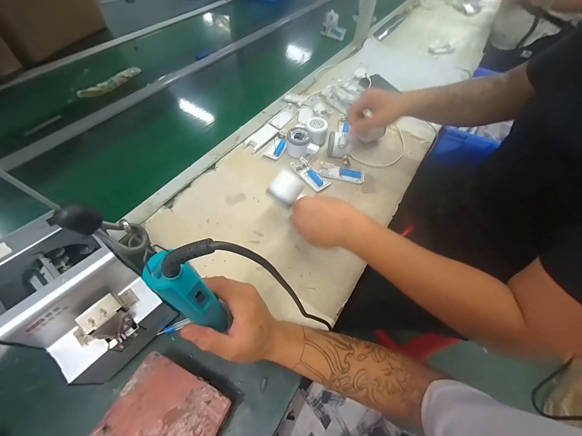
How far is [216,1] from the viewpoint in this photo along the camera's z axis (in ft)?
3.958

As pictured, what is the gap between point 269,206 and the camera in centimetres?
52.6

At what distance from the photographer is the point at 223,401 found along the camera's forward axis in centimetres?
30.6

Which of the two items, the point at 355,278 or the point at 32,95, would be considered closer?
the point at 355,278

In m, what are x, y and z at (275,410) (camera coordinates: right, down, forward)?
(-0.021, 0.267, 0.341)

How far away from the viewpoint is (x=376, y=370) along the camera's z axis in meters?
0.337

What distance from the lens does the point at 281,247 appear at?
1.557ft

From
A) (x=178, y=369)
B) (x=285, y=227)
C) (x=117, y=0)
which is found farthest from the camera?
(x=117, y=0)

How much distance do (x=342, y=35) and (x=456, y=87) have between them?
72.5 centimetres

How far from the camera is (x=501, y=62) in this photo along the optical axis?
1.164 metres

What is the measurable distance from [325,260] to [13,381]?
476 millimetres

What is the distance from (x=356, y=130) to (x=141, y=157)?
92.9cm

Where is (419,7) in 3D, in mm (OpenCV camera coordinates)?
(684, -1124, 1314)

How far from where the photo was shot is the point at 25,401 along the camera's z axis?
1.047 ft

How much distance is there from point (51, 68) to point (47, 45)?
74 millimetres

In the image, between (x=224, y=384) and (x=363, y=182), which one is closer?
(x=224, y=384)

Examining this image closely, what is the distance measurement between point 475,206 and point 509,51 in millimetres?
1159

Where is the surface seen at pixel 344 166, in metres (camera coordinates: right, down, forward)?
(0.127, -0.121, 0.582)

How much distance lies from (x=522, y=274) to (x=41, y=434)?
61.6 cm

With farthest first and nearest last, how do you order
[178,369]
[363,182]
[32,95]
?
1. [32,95]
2. [363,182]
3. [178,369]

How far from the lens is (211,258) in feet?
1.489

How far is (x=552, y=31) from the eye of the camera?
1.073 meters

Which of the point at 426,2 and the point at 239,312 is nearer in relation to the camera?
the point at 239,312
